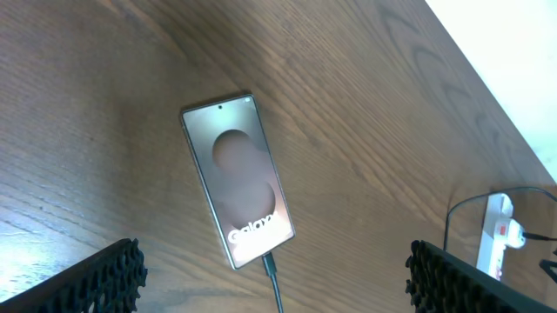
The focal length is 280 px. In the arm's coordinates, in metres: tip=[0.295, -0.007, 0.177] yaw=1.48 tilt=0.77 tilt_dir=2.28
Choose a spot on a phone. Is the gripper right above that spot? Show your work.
Phone: at (223, 129)
Going straight down, the gripper lands at: (161, 205)
Offset right in the picture ≈ 0.052 m
Offset up in the picture ≈ 0.072 m
Picture right, in the arm's axes = (cos(yaw), sin(yaw)) = (cos(1.48), sin(1.48)) = (0.091, 0.996)
Picture up, in the arm's axes = (-sin(yaw), cos(yaw)) = (-0.996, 0.091)
Move = offset right × picture right + offset up × picture up = 0.052 × (0.091, 0.996) + 0.072 × (-0.996, 0.091) = (-0.067, 0.058) m
Target = tip + move = (0.295, -0.007) + (-0.067, 0.058) = (0.228, 0.051) m
Distance to move = √((-0.067)² + 0.058²) = 0.089 m
Lined up (within 0.02 m)? 0.089 ≥ 0.02, so no
